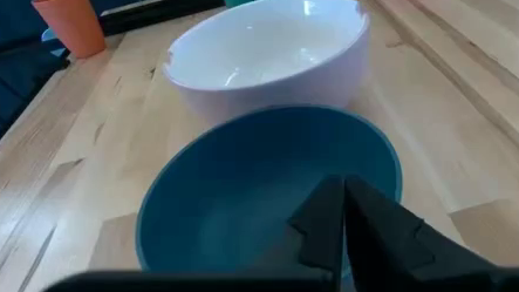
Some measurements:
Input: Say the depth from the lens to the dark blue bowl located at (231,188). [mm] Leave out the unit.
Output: 270
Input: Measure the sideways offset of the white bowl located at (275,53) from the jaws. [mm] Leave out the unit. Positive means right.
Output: -47
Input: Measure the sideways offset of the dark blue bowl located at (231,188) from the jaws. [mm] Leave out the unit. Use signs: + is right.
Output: -66
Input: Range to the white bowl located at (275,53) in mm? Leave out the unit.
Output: 411
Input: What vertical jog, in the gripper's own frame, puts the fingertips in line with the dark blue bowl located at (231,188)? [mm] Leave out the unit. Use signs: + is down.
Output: 79
